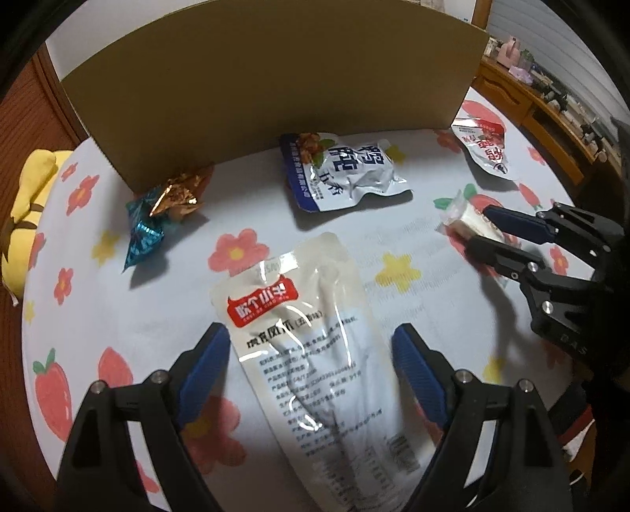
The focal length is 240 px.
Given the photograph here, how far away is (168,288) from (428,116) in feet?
0.834

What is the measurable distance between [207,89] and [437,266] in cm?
17.9

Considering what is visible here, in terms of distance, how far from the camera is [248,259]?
13.8cm

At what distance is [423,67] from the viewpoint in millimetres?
125

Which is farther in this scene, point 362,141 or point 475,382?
point 362,141

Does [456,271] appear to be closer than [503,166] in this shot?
Yes

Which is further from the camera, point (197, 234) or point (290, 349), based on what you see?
point (197, 234)

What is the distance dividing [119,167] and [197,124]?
0.071 metres

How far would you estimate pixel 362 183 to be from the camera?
148mm

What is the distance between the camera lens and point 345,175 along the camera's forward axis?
0.483ft

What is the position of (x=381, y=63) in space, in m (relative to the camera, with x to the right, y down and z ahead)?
(0.047, -0.137, 0.120)

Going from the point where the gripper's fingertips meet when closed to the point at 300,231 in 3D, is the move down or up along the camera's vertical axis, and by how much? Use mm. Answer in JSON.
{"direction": "up", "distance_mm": 53}

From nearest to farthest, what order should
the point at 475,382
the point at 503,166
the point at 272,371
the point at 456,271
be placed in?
the point at 475,382 < the point at 272,371 < the point at 456,271 < the point at 503,166

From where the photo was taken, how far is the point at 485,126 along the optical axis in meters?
0.178

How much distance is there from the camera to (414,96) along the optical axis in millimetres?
153

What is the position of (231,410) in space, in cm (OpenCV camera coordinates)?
(-4.2, 7.8, 10.4)

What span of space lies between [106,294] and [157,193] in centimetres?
8.3

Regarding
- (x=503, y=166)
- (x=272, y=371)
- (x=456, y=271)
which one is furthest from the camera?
(x=503, y=166)

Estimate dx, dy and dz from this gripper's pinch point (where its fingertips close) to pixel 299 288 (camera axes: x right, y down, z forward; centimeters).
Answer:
(-0.7, -2.0, 0.1)

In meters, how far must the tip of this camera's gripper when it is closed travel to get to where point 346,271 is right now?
0.035

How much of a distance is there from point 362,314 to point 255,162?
132 mm

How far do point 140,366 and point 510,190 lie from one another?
33.5cm

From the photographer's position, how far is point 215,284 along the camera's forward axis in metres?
0.132

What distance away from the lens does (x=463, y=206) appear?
0.452ft

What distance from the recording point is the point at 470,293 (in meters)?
0.130

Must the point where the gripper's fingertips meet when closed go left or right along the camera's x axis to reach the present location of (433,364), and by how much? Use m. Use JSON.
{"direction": "right", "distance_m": 0.047}

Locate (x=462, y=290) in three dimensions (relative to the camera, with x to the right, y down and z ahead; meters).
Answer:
(0.094, 0.018, 0.130)
